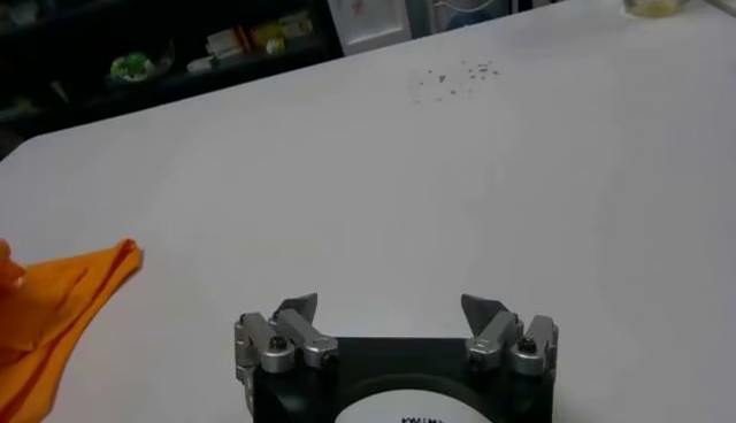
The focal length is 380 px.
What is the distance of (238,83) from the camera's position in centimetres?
178.5

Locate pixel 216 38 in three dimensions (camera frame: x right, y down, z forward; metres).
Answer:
(-0.739, -0.843, 1.801)

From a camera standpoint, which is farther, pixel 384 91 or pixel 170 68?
pixel 170 68

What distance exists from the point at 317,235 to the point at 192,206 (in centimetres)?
19.1

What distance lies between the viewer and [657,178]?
0.314 metres

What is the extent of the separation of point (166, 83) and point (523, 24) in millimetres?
1748

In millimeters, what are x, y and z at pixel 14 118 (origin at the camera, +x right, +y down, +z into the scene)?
(-1932, -522, 2044)

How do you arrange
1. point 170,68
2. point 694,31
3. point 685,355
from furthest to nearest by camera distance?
1. point 170,68
2. point 694,31
3. point 685,355

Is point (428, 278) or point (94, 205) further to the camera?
point (94, 205)

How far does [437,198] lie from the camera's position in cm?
36.5

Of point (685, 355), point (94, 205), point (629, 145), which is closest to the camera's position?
point (685, 355)

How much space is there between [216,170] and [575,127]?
0.431m

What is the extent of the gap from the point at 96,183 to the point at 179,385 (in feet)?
1.402

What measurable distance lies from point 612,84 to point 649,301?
0.890 ft

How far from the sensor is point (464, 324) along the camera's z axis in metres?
0.273

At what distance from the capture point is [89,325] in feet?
1.215

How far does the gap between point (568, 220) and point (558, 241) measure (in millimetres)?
24

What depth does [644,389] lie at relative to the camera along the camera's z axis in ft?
0.714

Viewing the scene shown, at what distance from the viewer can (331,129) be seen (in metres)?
0.501

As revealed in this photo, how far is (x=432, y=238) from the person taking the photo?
333mm

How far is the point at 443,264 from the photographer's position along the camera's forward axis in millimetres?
312

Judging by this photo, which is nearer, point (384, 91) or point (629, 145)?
point (629, 145)

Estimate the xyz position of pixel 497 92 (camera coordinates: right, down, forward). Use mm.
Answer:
(152, -149, 460)
